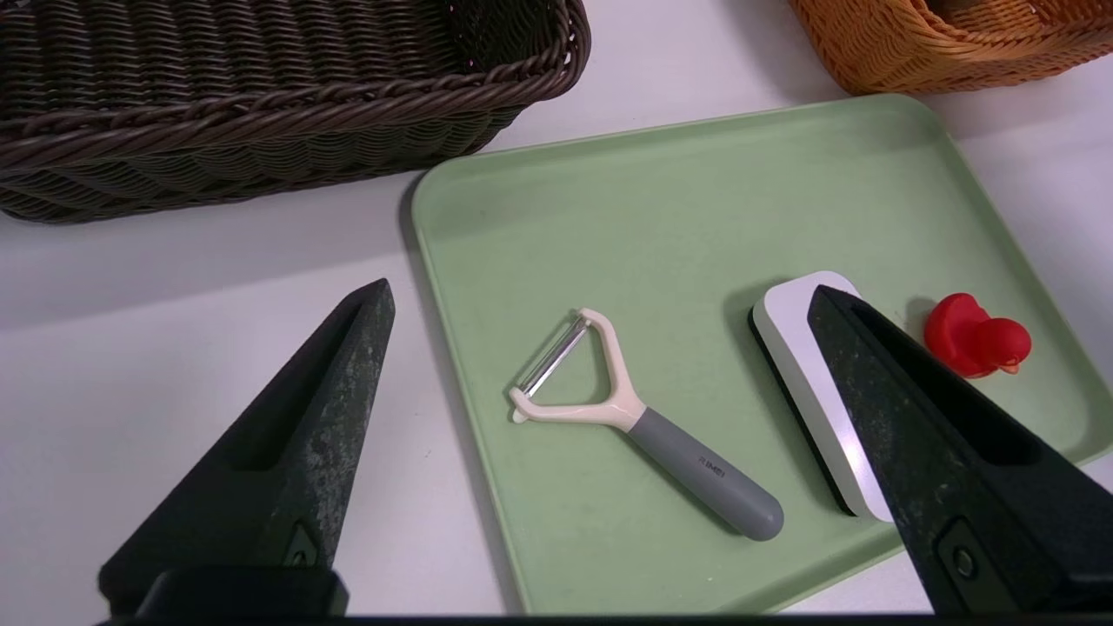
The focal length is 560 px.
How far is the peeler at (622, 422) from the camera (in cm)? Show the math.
Real size ≈ 13.6 cm
Opposite edges: (543, 355), (760, 540)
Size in pixels = √((760 - 543)² + (540 - 355)²) = 285 px
Depth = focal length · real size / size in pixels = 560 · 13.6 / 285 = 26.7 cm
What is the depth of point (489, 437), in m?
0.270
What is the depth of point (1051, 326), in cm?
36.1
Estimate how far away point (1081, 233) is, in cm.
40.8
